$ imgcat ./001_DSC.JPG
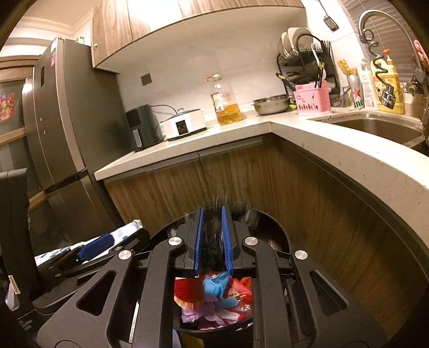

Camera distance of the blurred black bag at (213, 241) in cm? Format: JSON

{"value_cm": 12.0}

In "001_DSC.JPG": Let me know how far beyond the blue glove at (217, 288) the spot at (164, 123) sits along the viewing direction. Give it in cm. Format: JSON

{"value_cm": 66.4}

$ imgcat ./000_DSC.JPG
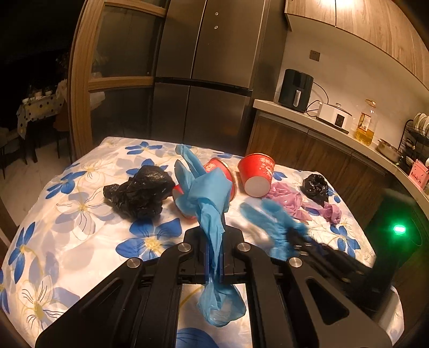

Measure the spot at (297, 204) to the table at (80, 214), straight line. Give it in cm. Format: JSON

{"value_cm": 37.1}

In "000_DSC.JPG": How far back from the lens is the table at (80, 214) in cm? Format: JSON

{"value_cm": 18.4}

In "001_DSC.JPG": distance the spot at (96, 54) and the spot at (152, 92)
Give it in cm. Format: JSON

{"value_cm": 60.6}

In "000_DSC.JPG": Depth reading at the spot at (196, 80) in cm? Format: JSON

{"value_cm": 85.0}

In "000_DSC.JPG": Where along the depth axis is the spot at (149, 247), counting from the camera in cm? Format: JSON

{"value_cm": 18.2}

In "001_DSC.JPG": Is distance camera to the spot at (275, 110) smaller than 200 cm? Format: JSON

{"value": true}

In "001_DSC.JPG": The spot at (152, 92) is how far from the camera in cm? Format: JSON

{"value_cm": 115.1}

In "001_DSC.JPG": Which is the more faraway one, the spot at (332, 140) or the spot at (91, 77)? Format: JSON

{"value": "spot at (91, 77)"}

